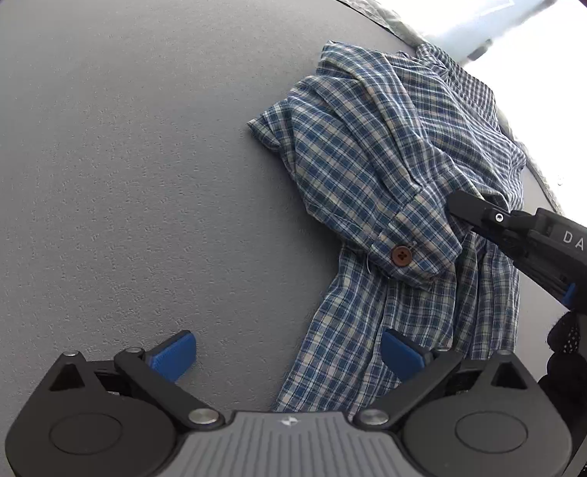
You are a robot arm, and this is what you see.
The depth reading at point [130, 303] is 5 in.
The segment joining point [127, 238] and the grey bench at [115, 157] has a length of 2 in.
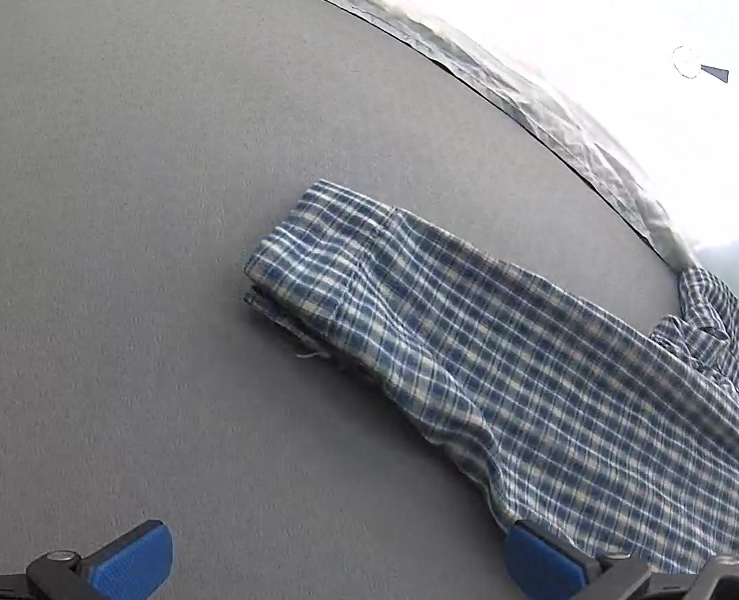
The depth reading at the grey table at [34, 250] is 6 in.
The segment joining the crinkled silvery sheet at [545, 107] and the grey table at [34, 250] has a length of 15 in.
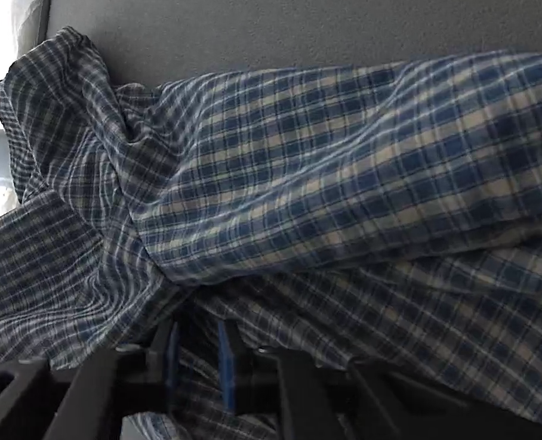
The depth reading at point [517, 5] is 4 in.
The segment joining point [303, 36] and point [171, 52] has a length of 4 in.
